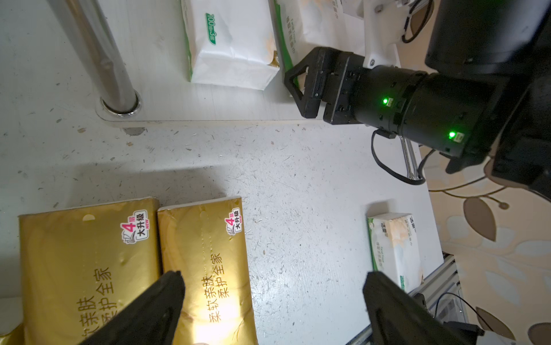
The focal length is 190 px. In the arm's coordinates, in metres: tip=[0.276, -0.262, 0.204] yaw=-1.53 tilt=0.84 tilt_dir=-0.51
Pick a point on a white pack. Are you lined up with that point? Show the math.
White pack: at (232, 55)
Spot straight below the gripper: (217, 249)
Offset right in the picture ≈ -0.008 m (as if seen from straight overhead; perspective puts the point's pixel right of the landing spot)
Offset up in the picture ≈ 0.168 m
Picture right, in the arm's axes = (cos(yaw), sin(yaw)) = (cos(-1.53), sin(-1.53)) = (0.041, -0.999)
Picture up, in the arm's axes = (-sin(yaw), cos(yaw)) = (0.999, 0.041)
Move = offset right × picture right + offset up × picture up = -0.008 × (0.041, -0.999) + 0.168 × (0.999, 0.041) = (0.168, 0.015) m
New position = tip + move = (0.276, -0.262) + (0.168, 0.015) = (0.444, -0.247) m
Length of the move = √(0.168² + 0.015²) = 0.169 m
Lined up (within 0.02 m)? 0.169 ≥ 0.02, so no
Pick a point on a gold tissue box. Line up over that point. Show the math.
Gold tissue box: at (201, 231)
Spot straight below the gripper: (217, 249)
Offset right in the picture ≈ -0.016 m
Offset up in the picture ≈ 0.017 m
Picture right, in the arm's axes = (cos(yaw), sin(yaw)) = (cos(-1.53), sin(-1.53)) = (0.041, -0.999)
Picture up, in the arm's axes = (-sin(yaw), cos(yaw)) = (0.999, 0.041)
Move = offset right × picture right + offset up × picture up = -0.016 × (0.041, -0.999) + 0.017 × (0.999, 0.041) = (0.016, 0.017) m
New position = tip + move = (0.276, -0.262) + (0.016, 0.017) = (0.292, -0.245) m
Length of the move = √(0.016² + 0.017²) = 0.023 m
Already lined up (within 0.02 m)? 0.023 ≥ 0.02, so no
